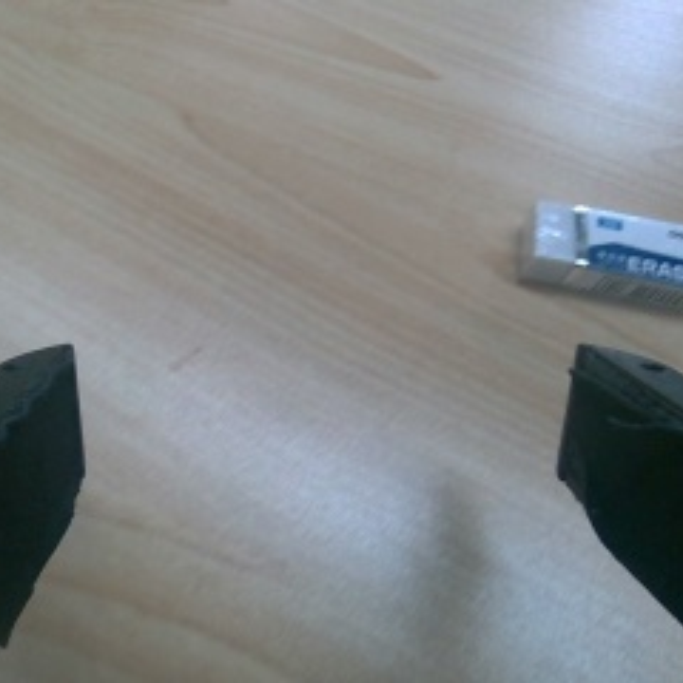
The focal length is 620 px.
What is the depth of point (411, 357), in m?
0.141
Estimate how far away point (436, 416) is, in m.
0.134
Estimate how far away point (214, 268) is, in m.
0.152
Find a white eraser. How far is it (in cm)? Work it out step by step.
Location: (613, 254)
Endpoints: (618, 297), (633, 216)
Size in pixels = √((633 - 618)² + (297 - 216)²) = 82 px
Physical size ≈ 1.9 cm
Distance = focal length · physical size / size in pixels = 620 · 1.9 / 82 = 14.4 cm
